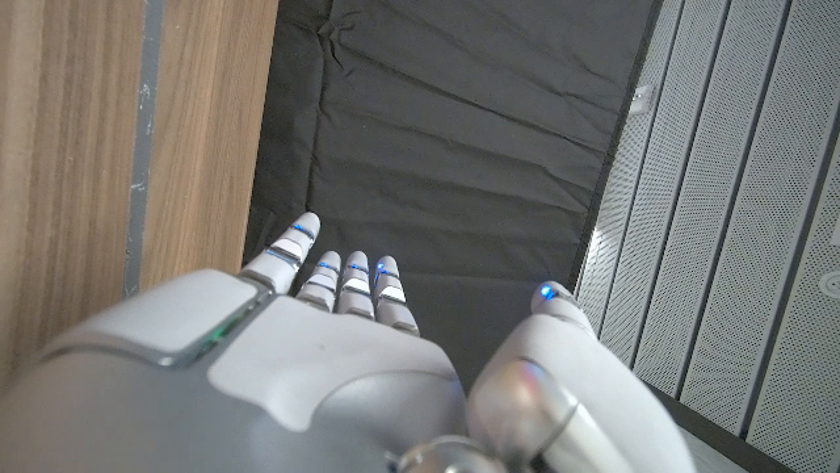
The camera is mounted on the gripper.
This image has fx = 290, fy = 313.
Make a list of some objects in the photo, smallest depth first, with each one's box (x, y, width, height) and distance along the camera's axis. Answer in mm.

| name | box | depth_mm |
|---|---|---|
| wooden panel | [140, 0, 137, 288] | 284 |
| black fabric sheet | [245, 0, 409, 388] | 675 |
| perforated metal panel | [634, 0, 152, 397] | 1122 |
| perforated metal panel | [601, 0, 127, 364] | 1315 |
| perforated metal panel | [578, 0, 104, 332] | 1594 |

